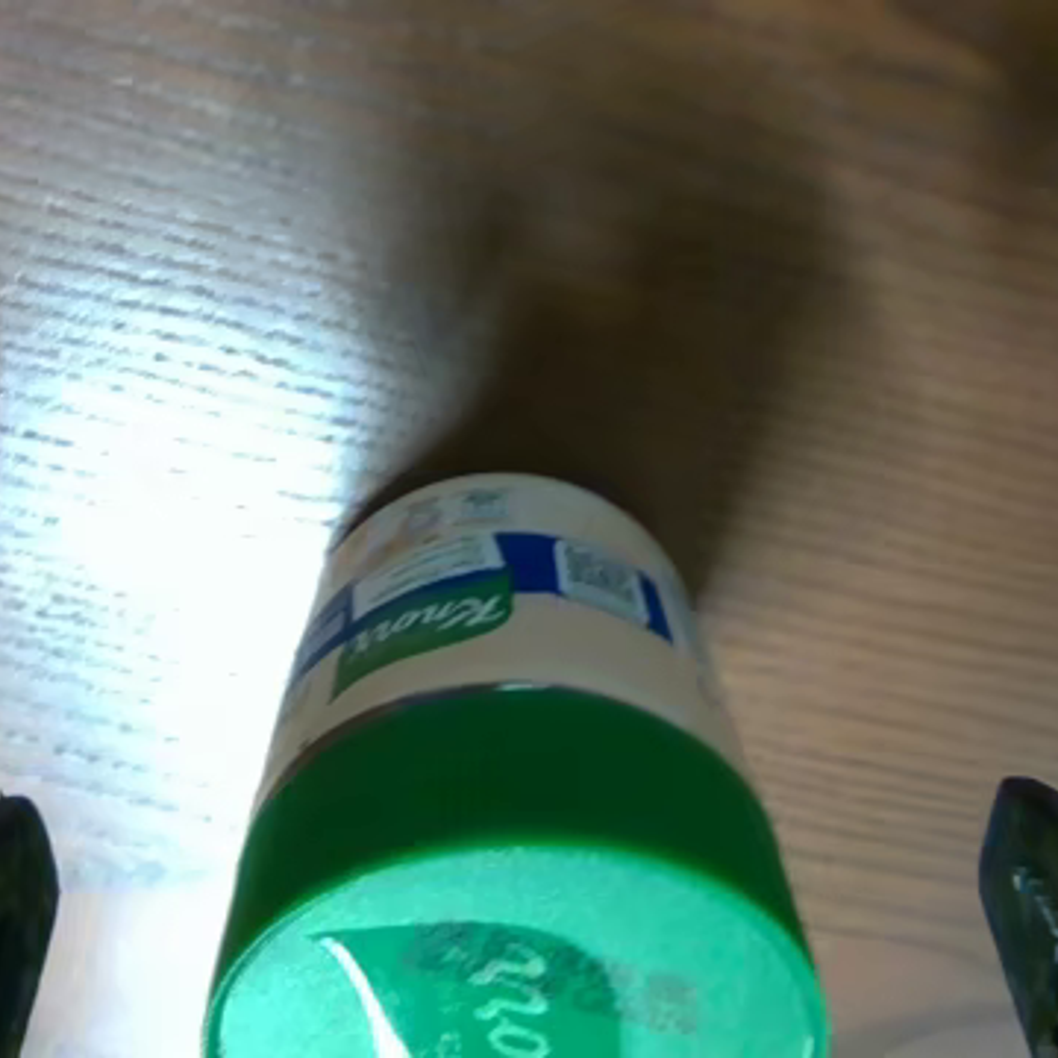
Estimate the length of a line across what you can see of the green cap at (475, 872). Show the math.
Actual size ≈ 5.6 cm
Edges: (242, 872), (780, 872)
Size in the image = 780 - 242 = 538 px
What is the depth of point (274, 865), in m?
0.096
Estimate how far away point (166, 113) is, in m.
0.133
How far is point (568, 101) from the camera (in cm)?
13.4
